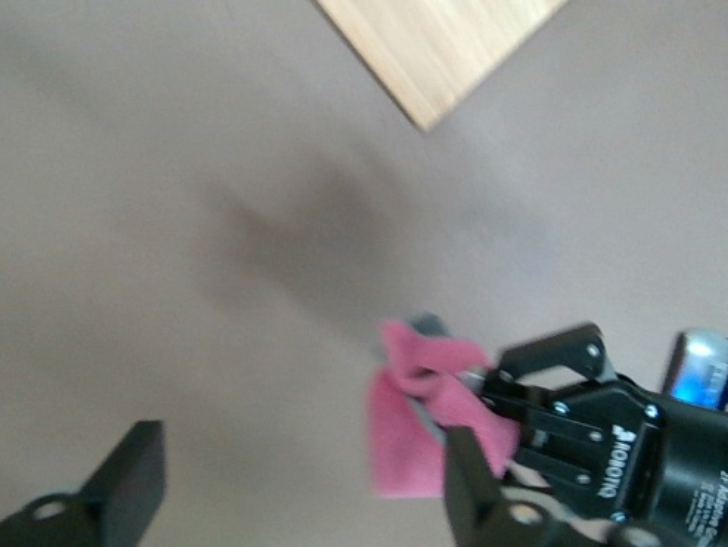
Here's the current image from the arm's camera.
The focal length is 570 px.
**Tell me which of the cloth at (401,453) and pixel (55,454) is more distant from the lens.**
pixel (55,454)

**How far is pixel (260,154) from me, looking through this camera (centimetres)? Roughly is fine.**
about 48 centimetres

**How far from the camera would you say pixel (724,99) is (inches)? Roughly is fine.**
about 23 inches

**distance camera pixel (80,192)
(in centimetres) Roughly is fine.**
about 45 centimetres

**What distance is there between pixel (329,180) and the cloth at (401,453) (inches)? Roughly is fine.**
about 12 inches

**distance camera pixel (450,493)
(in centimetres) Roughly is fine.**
about 15 centimetres

